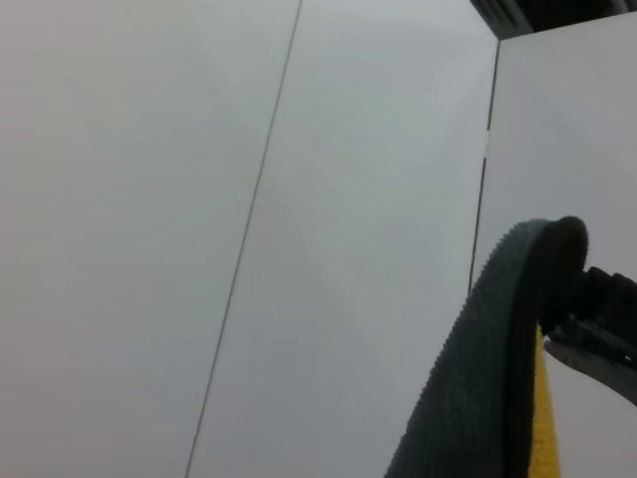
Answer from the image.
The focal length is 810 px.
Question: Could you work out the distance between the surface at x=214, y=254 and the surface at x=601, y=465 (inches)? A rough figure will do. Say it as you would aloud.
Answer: Nineteen inches.

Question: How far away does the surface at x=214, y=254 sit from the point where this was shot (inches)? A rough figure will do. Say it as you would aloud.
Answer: Twenty-six inches.

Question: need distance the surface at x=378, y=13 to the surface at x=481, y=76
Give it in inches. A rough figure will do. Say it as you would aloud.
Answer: Eleven inches.

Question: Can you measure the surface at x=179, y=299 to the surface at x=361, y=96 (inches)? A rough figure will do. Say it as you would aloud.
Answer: Fifteen inches.

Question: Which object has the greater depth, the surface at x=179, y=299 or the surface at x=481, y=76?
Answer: The surface at x=481, y=76.

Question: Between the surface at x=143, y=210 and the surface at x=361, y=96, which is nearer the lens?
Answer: The surface at x=143, y=210.

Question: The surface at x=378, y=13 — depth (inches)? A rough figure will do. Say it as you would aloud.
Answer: Thirty-seven inches.

